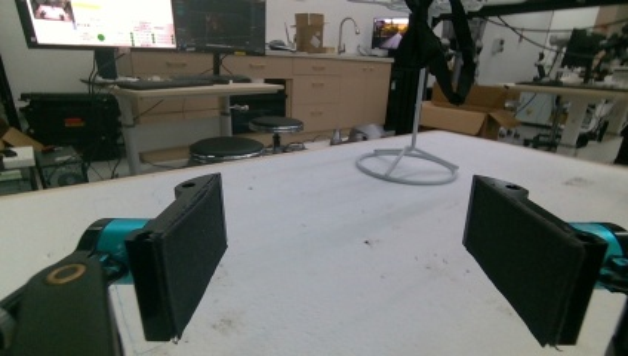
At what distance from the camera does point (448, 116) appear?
approx. 2.12 m
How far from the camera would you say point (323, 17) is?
approx. 3.04 m
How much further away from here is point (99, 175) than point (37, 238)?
approx. 1.77 m
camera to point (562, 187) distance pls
approx. 0.40 m
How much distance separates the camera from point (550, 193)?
approx. 0.38 m
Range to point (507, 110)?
approx. 2.10 m
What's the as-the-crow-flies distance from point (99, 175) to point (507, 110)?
approx. 2.65 m
